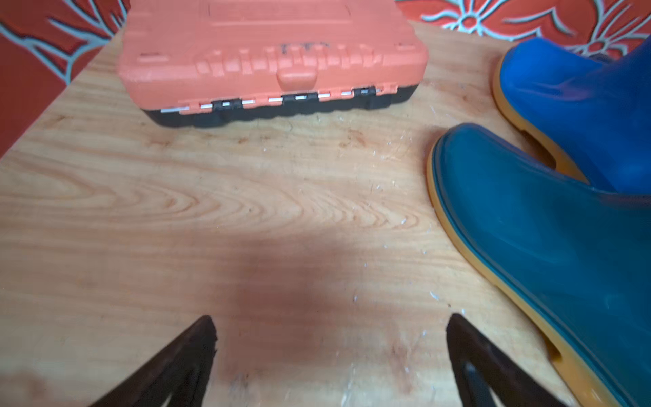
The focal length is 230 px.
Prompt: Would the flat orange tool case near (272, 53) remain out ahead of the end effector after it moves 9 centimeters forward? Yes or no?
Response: Yes

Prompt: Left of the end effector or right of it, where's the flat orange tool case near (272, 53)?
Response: Left

